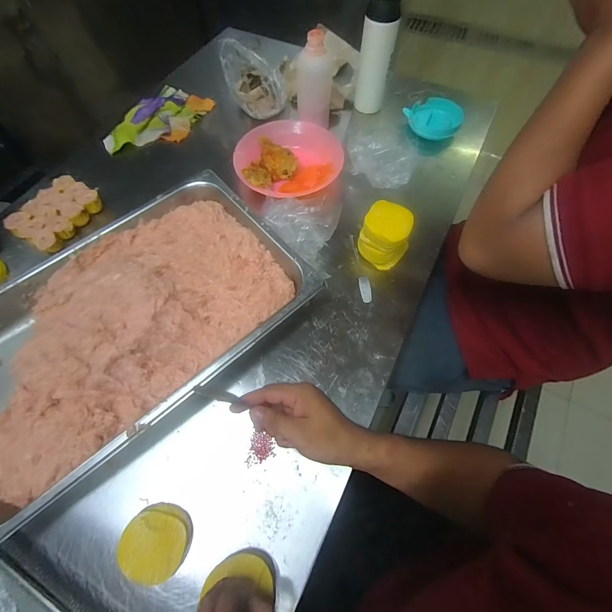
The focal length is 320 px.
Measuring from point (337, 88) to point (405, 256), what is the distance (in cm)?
44.5

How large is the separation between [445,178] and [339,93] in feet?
1.042

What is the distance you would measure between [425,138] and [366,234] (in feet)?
1.202

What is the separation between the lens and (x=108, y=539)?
15.51 inches

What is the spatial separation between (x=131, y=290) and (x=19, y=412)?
0.663 ft

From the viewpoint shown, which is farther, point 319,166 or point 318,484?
point 319,166

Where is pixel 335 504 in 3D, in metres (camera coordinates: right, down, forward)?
(0.038, 0.261, 0.415)

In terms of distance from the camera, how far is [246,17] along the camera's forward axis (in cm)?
180.5

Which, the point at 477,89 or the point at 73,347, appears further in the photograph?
the point at 477,89

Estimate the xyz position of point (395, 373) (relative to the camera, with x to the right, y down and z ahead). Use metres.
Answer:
(0.169, 0.127, 0.597)

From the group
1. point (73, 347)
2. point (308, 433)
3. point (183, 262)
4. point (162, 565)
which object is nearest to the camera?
point (308, 433)

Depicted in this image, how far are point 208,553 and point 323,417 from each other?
252mm

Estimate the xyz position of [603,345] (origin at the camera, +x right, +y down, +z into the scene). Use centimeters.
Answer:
(44.8, 5.9, 47.6)

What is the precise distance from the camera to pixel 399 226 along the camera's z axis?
513 mm

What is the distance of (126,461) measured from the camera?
0.428 metres

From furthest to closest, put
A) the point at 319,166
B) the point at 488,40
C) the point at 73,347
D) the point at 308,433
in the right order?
the point at 488,40
the point at 319,166
the point at 73,347
the point at 308,433

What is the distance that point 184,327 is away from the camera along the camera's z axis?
1.557ft

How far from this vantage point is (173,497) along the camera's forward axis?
1.374ft

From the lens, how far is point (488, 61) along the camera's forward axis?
148.8cm

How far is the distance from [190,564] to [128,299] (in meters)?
0.357

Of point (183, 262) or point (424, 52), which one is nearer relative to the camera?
point (183, 262)

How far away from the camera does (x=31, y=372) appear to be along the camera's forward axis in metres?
0.416

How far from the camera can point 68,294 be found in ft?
1.524
